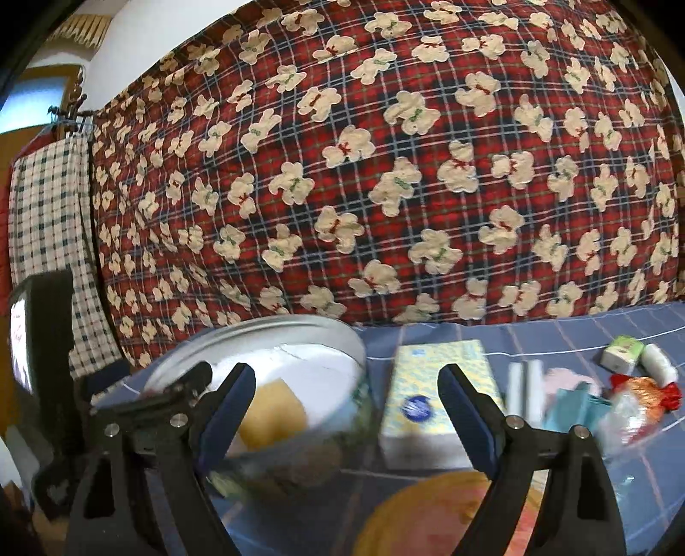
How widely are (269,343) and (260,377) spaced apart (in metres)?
0.07

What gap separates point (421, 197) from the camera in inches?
13.48

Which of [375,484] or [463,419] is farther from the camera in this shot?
[375,484]

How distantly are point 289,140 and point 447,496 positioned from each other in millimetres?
452

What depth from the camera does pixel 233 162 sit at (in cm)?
38.6

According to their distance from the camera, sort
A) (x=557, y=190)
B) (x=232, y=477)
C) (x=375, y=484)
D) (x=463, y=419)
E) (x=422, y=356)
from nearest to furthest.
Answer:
(x=463, y=419)
(x=232, y=477)
(x=375, y=484)
(x=422, y=356)
(x=557, y=190)

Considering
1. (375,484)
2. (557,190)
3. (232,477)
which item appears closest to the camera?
(232,477)

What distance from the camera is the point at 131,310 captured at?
25.28 inches

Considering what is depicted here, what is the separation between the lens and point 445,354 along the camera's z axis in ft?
0.79

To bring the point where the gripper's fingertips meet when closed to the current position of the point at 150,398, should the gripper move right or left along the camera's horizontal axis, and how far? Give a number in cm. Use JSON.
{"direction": "left", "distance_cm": 11.0}

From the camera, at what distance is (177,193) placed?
442 mm

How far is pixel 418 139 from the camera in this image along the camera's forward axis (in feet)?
1.01

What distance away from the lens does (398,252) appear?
0.38m

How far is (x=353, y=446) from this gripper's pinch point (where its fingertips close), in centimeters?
11.8

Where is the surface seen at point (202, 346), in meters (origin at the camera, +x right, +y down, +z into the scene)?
(-0.212, 0.076, 0.344)

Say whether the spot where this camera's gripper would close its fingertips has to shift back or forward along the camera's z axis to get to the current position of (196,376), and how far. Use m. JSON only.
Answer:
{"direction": "forward", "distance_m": 0.023}

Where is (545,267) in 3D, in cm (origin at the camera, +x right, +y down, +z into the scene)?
(32.5, -4.4, 33.8)

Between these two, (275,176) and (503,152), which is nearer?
(503,152)

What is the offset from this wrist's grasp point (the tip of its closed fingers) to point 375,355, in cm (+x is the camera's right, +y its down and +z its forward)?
(4.1, 5.0, 23.7)

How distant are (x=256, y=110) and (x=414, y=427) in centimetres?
50.2

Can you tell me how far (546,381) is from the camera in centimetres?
19.5

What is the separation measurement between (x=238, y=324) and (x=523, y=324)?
45.7cm

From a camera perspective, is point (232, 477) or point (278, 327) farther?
point (278, 327)

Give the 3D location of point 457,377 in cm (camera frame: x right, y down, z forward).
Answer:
(4.6, 3.4, 9.7)

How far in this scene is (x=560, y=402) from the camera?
0.503ft

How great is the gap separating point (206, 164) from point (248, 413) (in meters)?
0.43

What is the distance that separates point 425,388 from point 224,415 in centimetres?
16.7
